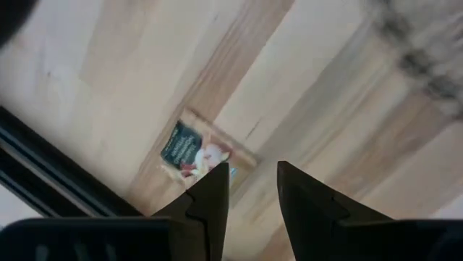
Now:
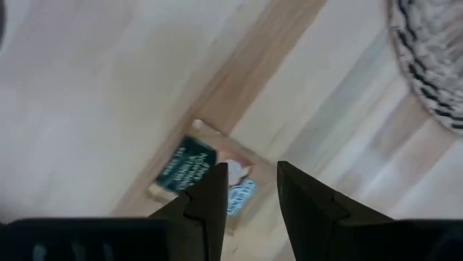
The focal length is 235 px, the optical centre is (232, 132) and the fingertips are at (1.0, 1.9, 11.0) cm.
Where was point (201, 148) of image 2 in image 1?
[189, 131]
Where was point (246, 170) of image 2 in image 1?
[227, 154]
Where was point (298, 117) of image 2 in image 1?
[275, 110]
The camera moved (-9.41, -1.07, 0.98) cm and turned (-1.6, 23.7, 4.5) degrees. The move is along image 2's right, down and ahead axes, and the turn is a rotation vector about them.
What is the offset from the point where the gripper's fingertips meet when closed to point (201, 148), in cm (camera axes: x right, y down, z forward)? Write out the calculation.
Same point in image 1: (189, 131)
Lens distortion: small
Corrected for the turn = (189, 131) rotated by (1.6, -23.7, -4.5) degrees = (73, 132)
Parallax in x = 73 - 201 = -128 px
Pixels from centre = 73 - 232 = -159 px
Depth = (focal length * move right - pixels from centre * move ahead) / parallax = (235 * (-9.41) - (-159) * 0.98) / (-128) = (-2211.35 - (-155.82)) / (-128) = -2055.53 / (-128) = 16.1 cm
Right of the camera = (x - centre x) * depth / focal length = (201 - 232) * 16.1 / 235 = -2.1 cm
Down from the camera = (y - centre y) * depth / focal length = (148 - 132) * 16.1 / 235 = 1.1 cm
From the fingertips = (right, down, depth) - fingertips = (-2.1, 1.1, 16.1) - (1.0, 1.9, 11.0) = (-3.1, -0.8, 5.1) cm
Would closing now pinch that exact spot? no
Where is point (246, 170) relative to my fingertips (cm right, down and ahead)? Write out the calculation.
Same point in image 1: (227, 154)
Lens distortion: small
Corrected for the turn = (227, 154) rotated by (1.6, -23.7, -4.5) degrees = (125, 154)
Parallax in x = 125 - 246 = -121 px
Pixels from centre = 125 - 232 = -107 px
Depth = (focal length * move right - pixels from centre * move ahead) / parallax = (235 * (-9.41) - (-107) * 0.98) / (-121) = (-2211.35 - (-104.86)) / (-121) = -2106.49 / (-121) = 17.4 cm
Right of the camera = (x - centre x) * depth / focal length = (246 - 232) * 17.4 / 235 = 1.0 cm
Down from the camera = (y - centre y) * depth / focal length = (170 - 132) * 17.4 / 235 = 2.8 cm
From the fingertips = (right, down, depth) - fingertips = (1.0, 2.8, 17.4) - (1.0, 1.9, 11.0) = (0.0, 0.9, 6.4) cm
Would closing now pinch that exact spot? no
